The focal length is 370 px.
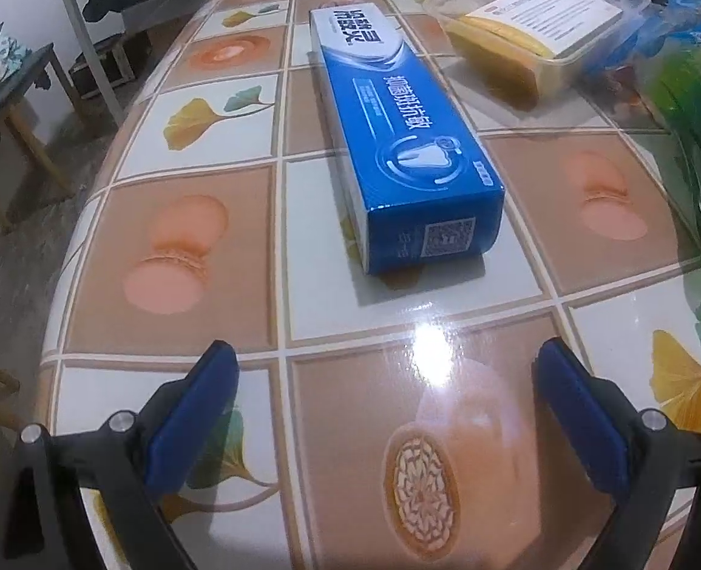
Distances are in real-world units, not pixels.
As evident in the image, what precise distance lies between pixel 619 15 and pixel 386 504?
0.981ft

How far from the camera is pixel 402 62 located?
0.16m

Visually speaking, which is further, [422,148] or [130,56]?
[130,56]

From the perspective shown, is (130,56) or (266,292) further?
(130,56)

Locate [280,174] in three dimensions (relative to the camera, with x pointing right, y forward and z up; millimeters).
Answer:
(-34, 171, 52)

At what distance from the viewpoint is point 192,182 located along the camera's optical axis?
0.17 metres

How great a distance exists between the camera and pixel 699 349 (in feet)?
0.34

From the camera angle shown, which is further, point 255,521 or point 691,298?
point 691,298

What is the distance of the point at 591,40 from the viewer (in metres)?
0.15

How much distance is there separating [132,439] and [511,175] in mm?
179

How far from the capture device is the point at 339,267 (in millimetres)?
142

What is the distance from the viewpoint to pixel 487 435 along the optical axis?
0.344ft

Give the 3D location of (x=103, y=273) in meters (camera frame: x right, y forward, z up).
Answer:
(-0.112, 0.142, 0.002)

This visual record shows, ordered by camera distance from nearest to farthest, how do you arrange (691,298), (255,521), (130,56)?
(255,521), (691,298), (130,56)

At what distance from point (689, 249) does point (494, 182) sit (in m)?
0.12

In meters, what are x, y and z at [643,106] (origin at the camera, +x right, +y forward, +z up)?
(0.215, 0.189, 0.127)

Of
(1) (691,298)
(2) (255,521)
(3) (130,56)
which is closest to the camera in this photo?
(2) (255,521)

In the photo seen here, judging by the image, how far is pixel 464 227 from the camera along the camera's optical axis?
0.12 m

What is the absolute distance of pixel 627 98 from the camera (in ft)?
0.64

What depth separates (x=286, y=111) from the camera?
0.653 feet

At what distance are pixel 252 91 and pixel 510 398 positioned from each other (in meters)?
0.23

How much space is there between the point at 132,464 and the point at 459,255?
0.12 metres

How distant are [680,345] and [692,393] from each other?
22mm
